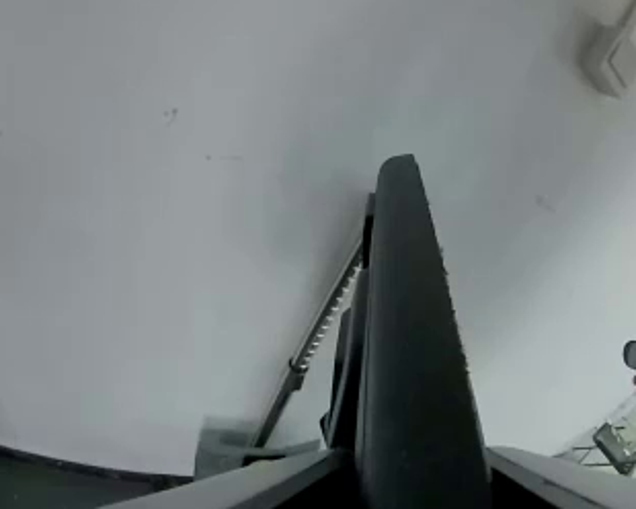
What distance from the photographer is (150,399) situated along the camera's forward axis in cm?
60.6

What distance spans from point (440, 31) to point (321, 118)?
0.188 metres

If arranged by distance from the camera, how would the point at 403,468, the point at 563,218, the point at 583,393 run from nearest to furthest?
the point at 403,468
the point at 563,218
the point at 583,393

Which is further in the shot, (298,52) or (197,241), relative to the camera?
(197,241)

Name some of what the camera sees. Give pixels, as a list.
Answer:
- nozzle [415,382]

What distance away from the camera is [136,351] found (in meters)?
0.541

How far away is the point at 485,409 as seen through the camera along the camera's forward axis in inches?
33.01

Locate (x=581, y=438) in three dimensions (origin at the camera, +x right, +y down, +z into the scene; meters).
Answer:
(1.814, 1.315, 1.429)

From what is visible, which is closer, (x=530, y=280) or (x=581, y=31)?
(x=581, y=31)

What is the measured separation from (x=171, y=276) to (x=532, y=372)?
992 millimetres

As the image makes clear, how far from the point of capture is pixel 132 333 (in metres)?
0.521

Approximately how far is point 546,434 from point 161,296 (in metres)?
1.781

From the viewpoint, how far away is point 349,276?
1.585ft

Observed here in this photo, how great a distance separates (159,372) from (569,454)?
2594 millimetres

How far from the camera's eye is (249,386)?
0.621 metres

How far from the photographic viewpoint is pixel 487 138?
40.8cm

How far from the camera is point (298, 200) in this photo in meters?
0.440

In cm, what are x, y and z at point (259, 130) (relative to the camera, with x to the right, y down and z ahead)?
(-7.6, -15.3, 39.0)
